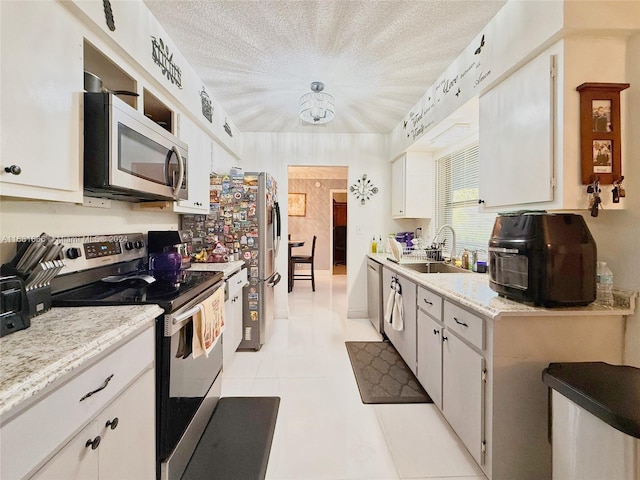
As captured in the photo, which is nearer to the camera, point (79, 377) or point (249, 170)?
point (79, 377)

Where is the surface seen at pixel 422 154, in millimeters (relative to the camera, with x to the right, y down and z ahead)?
(1270, -1060, 3600)

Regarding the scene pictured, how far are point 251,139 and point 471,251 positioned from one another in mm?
3124

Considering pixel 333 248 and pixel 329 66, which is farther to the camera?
pixel 333 248

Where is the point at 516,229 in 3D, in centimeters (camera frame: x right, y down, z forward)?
(98, -5, 145)

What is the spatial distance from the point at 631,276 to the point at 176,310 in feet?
6.97

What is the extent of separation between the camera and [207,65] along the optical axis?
2.40 metres

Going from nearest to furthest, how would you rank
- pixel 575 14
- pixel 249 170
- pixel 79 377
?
pixel 79 377 < pixel 575 14 < pixel 249 170

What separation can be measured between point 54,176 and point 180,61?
1.59 m

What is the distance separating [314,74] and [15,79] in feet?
6.79

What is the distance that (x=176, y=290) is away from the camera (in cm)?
144

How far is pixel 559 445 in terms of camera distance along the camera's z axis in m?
1.16

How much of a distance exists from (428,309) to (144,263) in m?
2.04

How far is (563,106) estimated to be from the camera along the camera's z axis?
4.53ft

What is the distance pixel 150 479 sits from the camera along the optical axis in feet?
3.81

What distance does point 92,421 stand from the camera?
86 centimetres

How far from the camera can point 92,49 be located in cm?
139

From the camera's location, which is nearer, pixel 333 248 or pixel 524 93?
pixel 524 93

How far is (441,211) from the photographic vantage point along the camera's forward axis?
3.52 meters

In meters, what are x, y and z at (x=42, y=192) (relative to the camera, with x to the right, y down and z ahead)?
(-0.99, -0.17, 1.03)

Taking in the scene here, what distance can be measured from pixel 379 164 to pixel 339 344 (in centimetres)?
249

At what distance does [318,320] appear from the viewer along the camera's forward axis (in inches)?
155

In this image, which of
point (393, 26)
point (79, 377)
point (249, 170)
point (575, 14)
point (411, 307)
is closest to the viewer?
point (79, 377)
